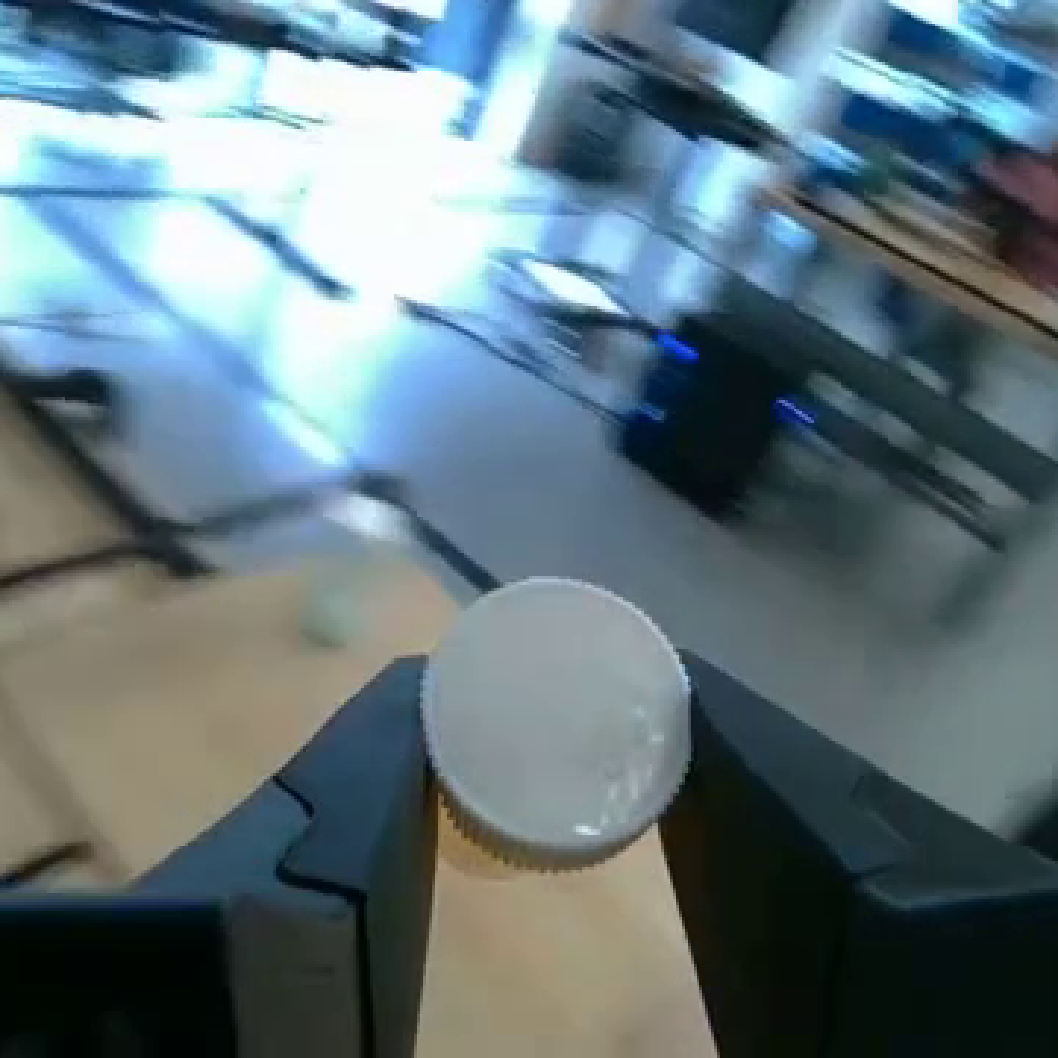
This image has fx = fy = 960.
the white-capped bottle measured width: 1.0 in.
depth to the white-capped bottle: 3.5 in.
